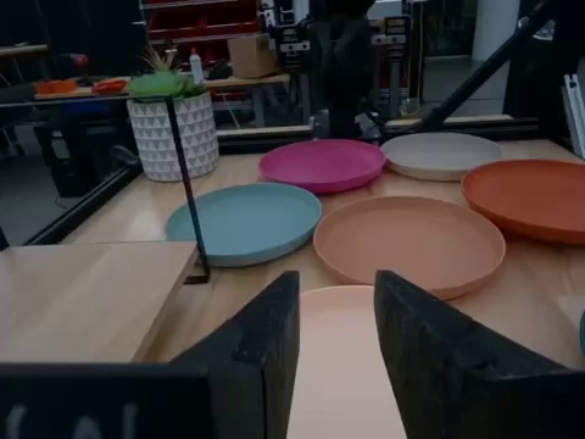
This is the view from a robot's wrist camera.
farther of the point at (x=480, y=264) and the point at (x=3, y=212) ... The point at (x=3, y=212)
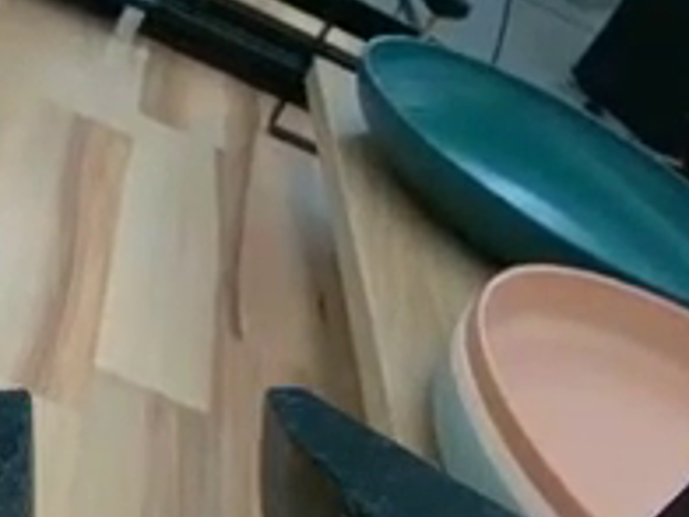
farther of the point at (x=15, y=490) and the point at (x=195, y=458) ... The point at (x=195, y=458)
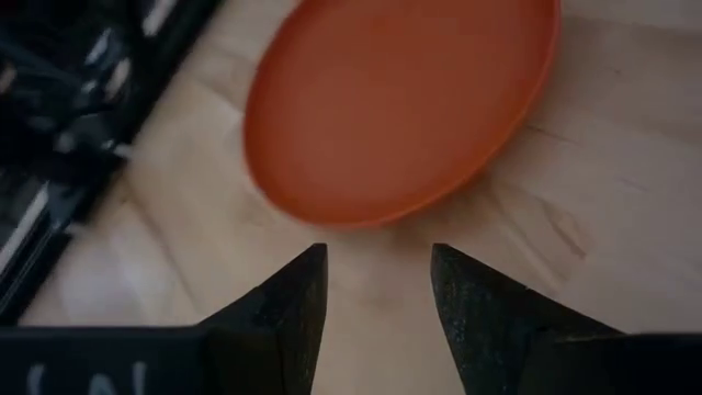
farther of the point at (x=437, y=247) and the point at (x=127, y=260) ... The point at (x=127, y=260)
